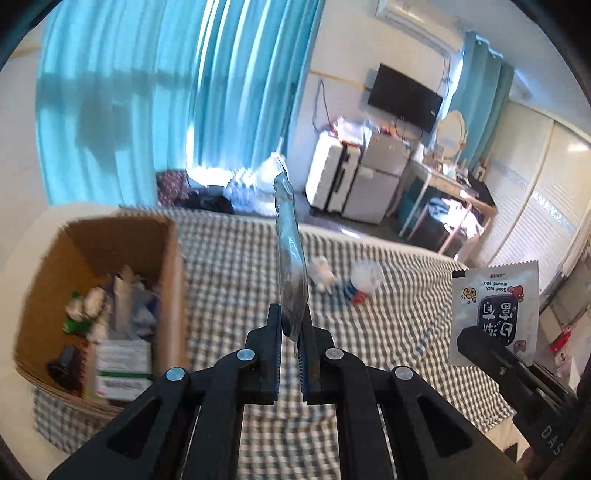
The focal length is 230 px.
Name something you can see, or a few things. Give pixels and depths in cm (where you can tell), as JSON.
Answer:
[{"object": "round mirror", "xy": [452, 129]}, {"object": "small grey cabinet", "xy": [372, 180], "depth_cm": 166.3}, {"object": "open cardboard box", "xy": [111, 295], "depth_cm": 27.7}, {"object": "white sachet", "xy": [495, 310]}, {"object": "white suitcase", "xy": [332, 173], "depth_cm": 162.1}, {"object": "grey-and-white checked sheet", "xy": [387, 332], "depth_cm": 41.0}]

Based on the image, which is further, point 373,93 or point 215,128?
point 215,128

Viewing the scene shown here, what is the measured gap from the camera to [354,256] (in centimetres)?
51.7

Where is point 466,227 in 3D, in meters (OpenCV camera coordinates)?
(1.401, -0.194, 1.365)

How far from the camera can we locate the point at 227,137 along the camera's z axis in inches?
72.09

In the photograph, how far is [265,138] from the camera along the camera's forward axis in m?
1.853

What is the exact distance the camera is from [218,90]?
152.7 centimetres

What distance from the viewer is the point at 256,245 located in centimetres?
49.3

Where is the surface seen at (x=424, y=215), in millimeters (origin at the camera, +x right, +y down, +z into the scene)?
(1184, -321, 1680)

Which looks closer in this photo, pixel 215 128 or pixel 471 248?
pixel 471 248

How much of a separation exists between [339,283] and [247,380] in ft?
1.408

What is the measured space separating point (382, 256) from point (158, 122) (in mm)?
1587

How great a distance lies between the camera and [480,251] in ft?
5.896

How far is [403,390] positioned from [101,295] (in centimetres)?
39.8

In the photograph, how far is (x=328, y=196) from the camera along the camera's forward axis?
1.759 meters

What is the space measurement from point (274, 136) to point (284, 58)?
2.428 ft

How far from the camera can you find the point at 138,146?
958 millimetres

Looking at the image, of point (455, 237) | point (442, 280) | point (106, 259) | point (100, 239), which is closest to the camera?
point (100, 239)
